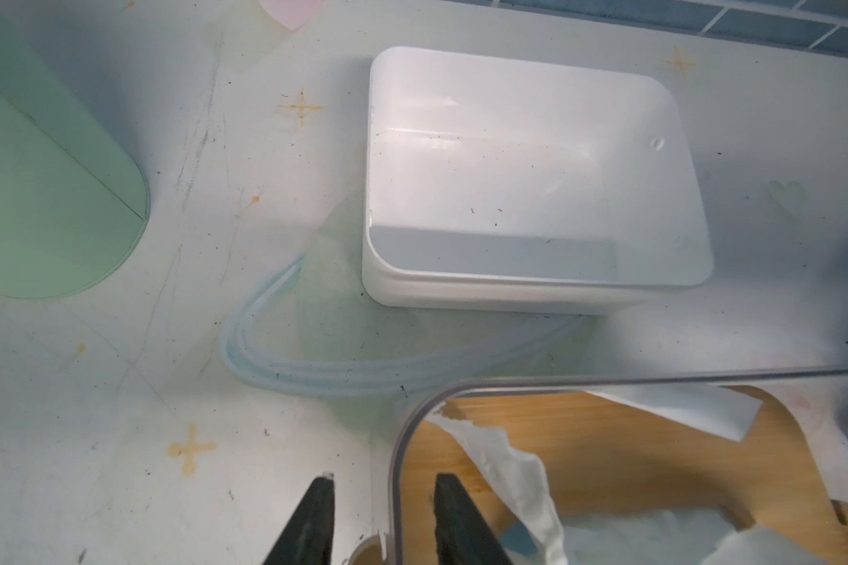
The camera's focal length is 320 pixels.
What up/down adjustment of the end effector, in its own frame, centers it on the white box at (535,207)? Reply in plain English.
The TCP, moving up or down in the gripper's frame to center on the white box at (535,207), needs to go 3.7 cm up.

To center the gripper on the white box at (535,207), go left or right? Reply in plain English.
To center on the white box at (535,207), the arm must translate right.

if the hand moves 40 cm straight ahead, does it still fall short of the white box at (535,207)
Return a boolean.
False

